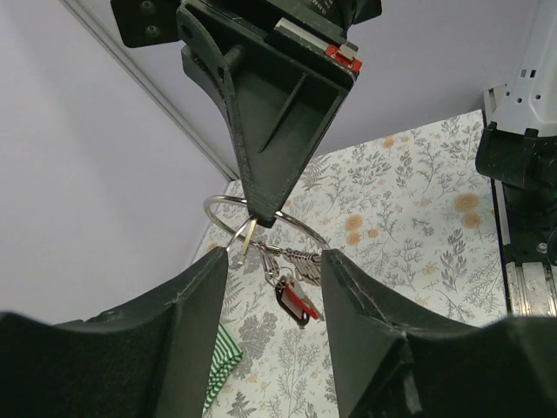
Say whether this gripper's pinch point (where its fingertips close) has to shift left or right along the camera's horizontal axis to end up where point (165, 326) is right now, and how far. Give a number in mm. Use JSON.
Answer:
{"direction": "left", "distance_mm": 20}

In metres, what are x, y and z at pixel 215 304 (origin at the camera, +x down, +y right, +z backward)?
(0.032, -0.023, -0.120)

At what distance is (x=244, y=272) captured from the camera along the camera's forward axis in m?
0.764

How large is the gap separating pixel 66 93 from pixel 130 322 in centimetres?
85.6

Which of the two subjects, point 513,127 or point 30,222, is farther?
point 30,222

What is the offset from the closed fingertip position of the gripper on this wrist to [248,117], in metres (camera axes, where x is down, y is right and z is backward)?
(-0.069, -0.013, -0.028)

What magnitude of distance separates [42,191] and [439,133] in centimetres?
81.7

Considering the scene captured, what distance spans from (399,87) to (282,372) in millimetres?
628

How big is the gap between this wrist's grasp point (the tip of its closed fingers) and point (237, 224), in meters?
0.764

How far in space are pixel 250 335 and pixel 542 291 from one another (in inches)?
18.27

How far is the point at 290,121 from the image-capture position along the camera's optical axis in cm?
17.9

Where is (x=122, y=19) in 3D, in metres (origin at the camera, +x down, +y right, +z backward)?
(-0.120, -0.098, -0.207)

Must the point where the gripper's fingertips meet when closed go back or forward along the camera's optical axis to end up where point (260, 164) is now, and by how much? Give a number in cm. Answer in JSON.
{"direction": "forward", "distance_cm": 2.2}

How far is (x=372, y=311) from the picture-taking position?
80mm

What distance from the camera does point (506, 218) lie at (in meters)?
0.502

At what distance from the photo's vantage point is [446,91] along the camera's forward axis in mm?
720

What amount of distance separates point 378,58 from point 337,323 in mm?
720

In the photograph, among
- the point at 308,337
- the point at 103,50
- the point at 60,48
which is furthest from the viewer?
the point at 103,50

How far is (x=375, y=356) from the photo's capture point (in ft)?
0.226

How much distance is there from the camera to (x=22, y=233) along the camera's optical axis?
2.082 feet

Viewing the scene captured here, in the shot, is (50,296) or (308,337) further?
(50,296)

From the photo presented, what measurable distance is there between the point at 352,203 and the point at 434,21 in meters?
0.376

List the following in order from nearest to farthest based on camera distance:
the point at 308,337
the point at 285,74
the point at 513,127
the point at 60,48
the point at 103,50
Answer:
1. the point at 285,74
2. the point at 513,127
3. the point at 308,337
4. the point at 60,48
5. the point at 103,50

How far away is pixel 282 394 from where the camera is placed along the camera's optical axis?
1.729 ft

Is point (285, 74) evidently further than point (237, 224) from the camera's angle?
No

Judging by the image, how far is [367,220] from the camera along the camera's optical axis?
0.656 m

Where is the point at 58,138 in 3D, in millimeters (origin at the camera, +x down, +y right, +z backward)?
(-161, -474, -714)
